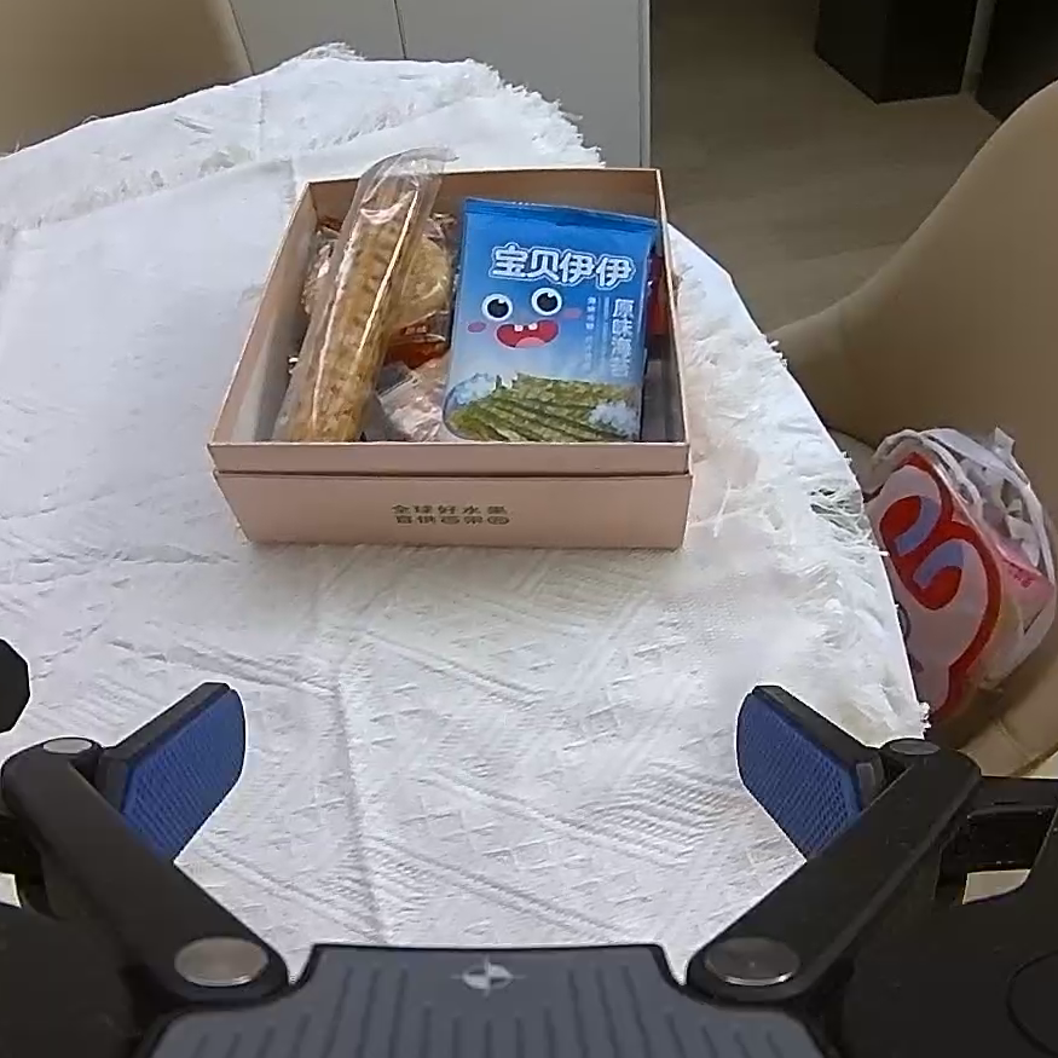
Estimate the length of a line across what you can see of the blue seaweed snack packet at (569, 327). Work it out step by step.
Real size ≈ 8.9 cm
Opposite edges: (454, 318), (644, 334)
Size in pixels = √((644 − 454)² + (334 − 318)²) = 191 px
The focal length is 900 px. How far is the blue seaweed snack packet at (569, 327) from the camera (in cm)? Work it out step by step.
Depth = focal length × real size ÷ size in pixels = 900 × 8.9 ÷ 191 = 41.9 cm
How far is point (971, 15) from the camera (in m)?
1.792
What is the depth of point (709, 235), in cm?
170.6
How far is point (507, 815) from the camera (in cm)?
33.0
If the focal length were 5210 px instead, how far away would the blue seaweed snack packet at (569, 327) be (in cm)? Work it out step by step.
Depth = focal length × real size ÷ size in pixels = 5210 × 8.9 ÷ 191 = 242.8 cm
